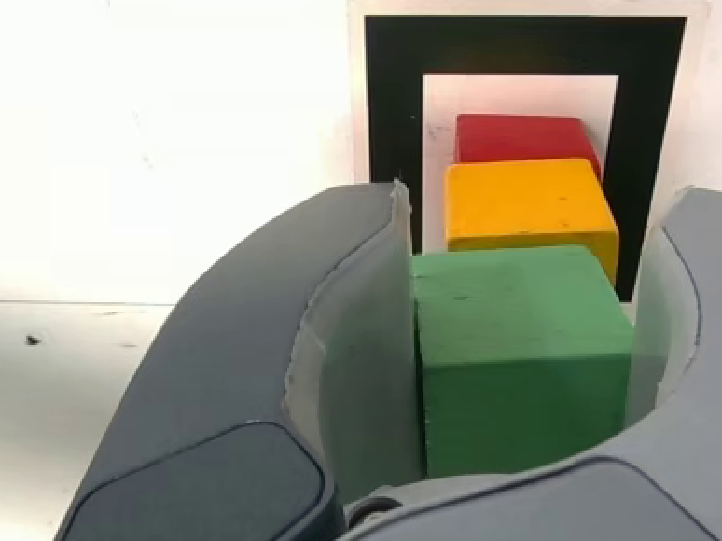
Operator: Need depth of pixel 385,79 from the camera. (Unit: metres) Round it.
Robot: Estimated at 0.23 metres.
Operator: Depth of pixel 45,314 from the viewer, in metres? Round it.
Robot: Looks like 0.29 metres.
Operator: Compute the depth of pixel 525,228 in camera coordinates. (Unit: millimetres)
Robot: Close to 166 millimetres.
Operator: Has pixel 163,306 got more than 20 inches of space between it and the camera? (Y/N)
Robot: N
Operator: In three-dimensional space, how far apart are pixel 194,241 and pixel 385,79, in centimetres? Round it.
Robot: roughly 9 centimetres
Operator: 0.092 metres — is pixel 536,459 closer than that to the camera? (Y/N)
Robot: N
